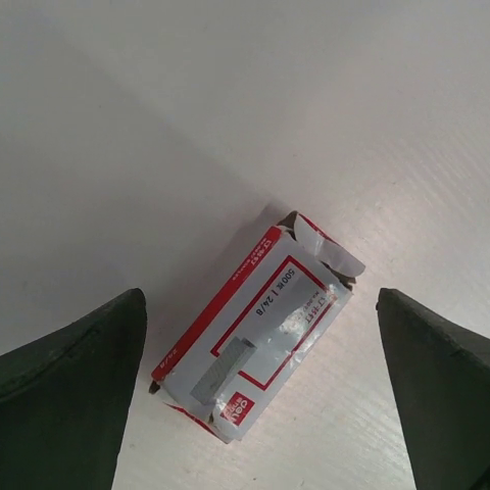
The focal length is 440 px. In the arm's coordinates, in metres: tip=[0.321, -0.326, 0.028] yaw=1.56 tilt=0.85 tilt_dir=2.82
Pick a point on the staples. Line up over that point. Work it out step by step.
Staples: at (255, 332)
Spot straight below the gripper: (261, 299)
Gap right in the picture ≈ -0.002 m
Gap up in the picture ≈ -0.012 m
Picture right, in the arm's axes = (cos(yaw), sin(yaw)) = (cos(1.56), sin(1.56)) = (0.011, 1.000)
Picture up, in the arm's axes = (-sin(yaw), cos(yaw)) = (-1.000, 0.011)
Move = gap right × picture right + gap up × picture up = -0.002 × (0.011, 1.000) + (-0.012) × (-1.000, 0.011) = (0.012, -0.002) m
New position = tip + move = (0.321, -0.326) + (0.012, -0.002) = (0.333, -0.328) m
Length of the move = √(0.012² + (-0.002)²) = 0.012 m
Lined up before the move (within 0.02 m)? 0.012 < 0.02, so yes
